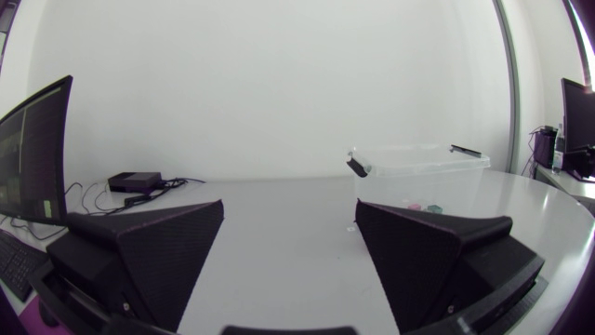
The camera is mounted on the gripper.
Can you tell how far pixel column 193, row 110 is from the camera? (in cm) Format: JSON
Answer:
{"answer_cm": 75.6}
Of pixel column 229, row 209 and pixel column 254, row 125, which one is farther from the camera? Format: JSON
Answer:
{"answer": "pixel column 254, row 125"}
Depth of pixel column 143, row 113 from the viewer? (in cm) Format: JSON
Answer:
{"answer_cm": 75.0}
